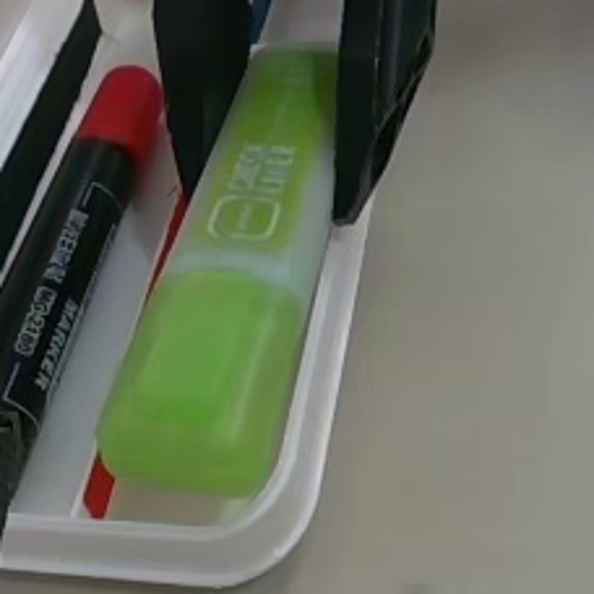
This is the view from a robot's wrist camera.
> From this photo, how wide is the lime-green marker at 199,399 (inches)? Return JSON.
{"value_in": 1.0}
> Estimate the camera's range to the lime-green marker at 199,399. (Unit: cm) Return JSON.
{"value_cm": 15.9}
